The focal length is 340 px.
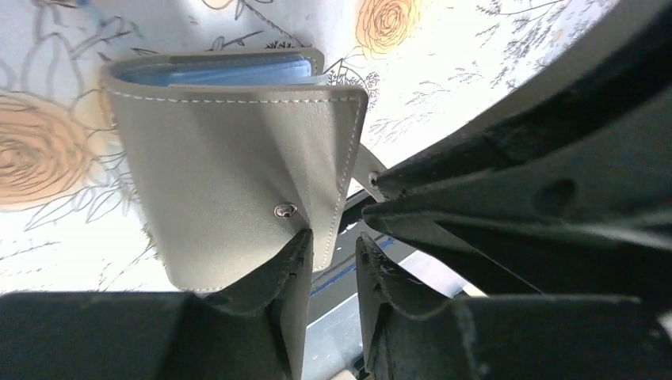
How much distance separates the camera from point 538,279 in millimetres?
89

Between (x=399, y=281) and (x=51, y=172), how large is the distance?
116mm

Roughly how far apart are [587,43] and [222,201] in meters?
0.11

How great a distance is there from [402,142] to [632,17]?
6.20 inches

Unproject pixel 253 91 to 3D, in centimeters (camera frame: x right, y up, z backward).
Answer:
(-2.4, 2.9, -9.6)

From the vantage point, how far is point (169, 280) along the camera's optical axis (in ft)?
0.52

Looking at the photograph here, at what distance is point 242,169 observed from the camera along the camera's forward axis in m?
0.11

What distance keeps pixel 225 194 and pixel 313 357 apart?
35.9 cm

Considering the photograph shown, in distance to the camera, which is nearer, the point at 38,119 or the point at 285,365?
the point at 285,365

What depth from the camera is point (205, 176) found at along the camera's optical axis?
0.372 feet

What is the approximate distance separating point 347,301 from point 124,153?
0.914ft

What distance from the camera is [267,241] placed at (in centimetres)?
14.4

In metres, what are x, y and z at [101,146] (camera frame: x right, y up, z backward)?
(-0.080, 0.016, -0.114)

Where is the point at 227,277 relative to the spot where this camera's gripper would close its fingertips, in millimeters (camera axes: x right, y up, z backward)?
(-49, -20, -8)

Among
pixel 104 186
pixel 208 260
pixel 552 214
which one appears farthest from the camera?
pixel 208 260

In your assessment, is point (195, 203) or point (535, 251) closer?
point (535, 251)

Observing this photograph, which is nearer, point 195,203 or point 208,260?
point 195,203

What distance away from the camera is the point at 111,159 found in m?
0.12

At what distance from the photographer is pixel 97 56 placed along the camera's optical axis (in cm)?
9.7

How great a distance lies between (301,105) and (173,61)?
0.04 m

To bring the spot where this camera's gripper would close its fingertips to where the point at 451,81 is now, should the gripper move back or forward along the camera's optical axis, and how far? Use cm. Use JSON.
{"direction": "forward", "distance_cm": 5.9}

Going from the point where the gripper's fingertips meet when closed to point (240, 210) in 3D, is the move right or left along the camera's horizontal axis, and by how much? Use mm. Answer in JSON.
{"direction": "left", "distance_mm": 34}

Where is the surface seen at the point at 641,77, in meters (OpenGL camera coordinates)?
(0.058, 0.022, -0.064)

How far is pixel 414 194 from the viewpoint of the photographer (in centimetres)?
10.3

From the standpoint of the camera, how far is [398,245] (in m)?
0.33

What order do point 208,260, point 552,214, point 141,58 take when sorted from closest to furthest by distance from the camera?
point 552,214
point 141,58
point 208,260

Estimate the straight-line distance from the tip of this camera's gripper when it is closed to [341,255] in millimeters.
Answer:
129
